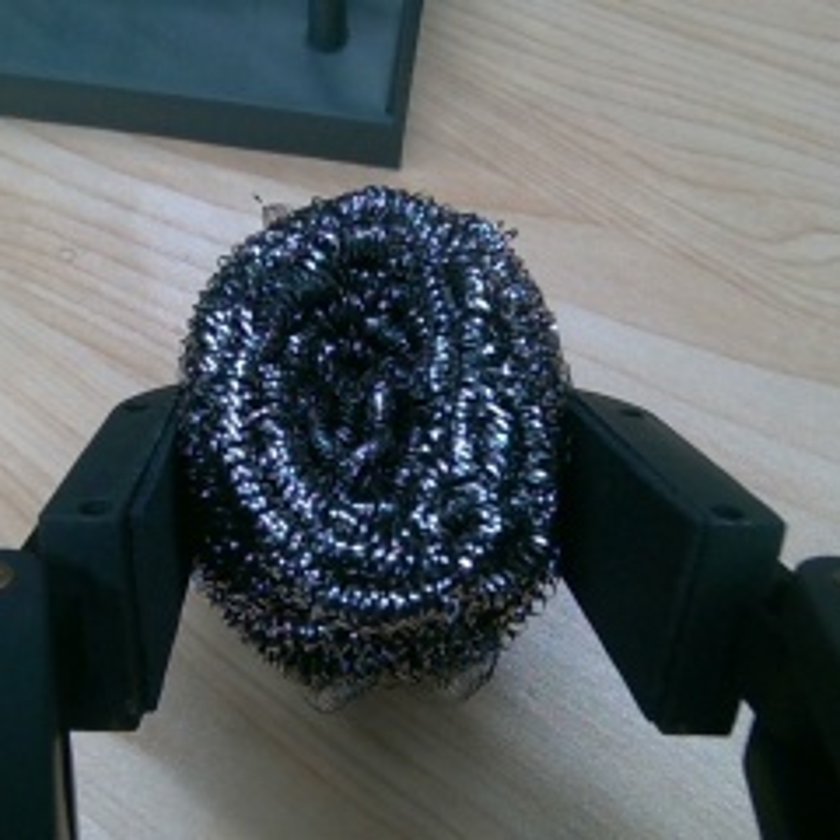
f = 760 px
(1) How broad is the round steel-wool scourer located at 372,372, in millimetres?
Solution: 42
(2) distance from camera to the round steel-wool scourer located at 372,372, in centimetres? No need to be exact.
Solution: 9
